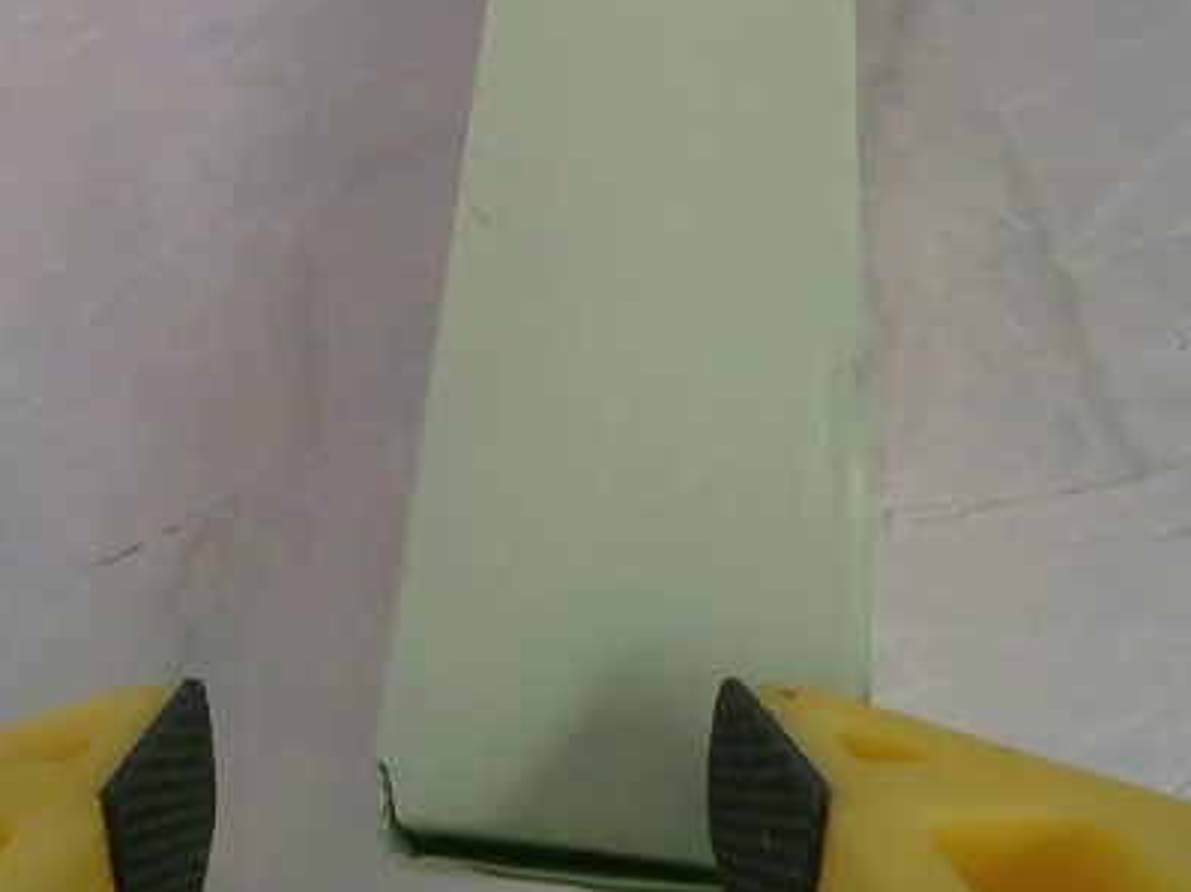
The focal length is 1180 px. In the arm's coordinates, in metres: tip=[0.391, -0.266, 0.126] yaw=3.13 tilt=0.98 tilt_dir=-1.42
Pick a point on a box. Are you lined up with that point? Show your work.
Box: at (635, 534)
Spot straight below the gripper: (487, 763)
Error right in the picture ≈ 0.014 m
Error up in the picture ≈ 0.018 m
Picture right, in the arm's axes = (cos(yaw), sin(yaw)) = (cos(3.13), sin(3.13)) = (-1.000, 0.012)
Picture up, in the arm's axes = (-sin(yaw), cos(yaw)) = (-0.012, -1.000)
Move = error right * picture right + error up * picture up = 0.014 * (-1.000, 0.012) + 0.018 * (-0.012, -1.000) = (-0.014, -0.018) m
Goal = tip + move = (0.391, -0.266) + (-0.014, -0.018) = (0.377, -0.284) m
Distance to move = sqrt((-0.014)^2 + (-0.018)^2) = 0.023 m
Lined up (within 0.02 m)? 0.023 >= 0.02, so no
